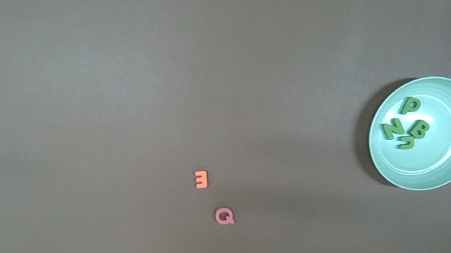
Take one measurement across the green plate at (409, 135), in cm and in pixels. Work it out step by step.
Real span ≈ 18.9 cm
Edge pixels: (410, 82), (410, 189)
Span in pixels = 189 − 82 = 107 px
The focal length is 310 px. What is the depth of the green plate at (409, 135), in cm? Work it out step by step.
Depth = focal length × real span / span in pixels = 310 × 18.9 / 107 = 54.8 cm
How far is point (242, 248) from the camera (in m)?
0.597
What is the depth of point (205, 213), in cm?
58.4
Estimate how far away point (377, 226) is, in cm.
58.8
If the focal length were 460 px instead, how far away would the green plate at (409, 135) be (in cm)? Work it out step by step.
Depth = focal length × real span / span in pixels = 460 × 18.9 / 107 = 81.3 cm
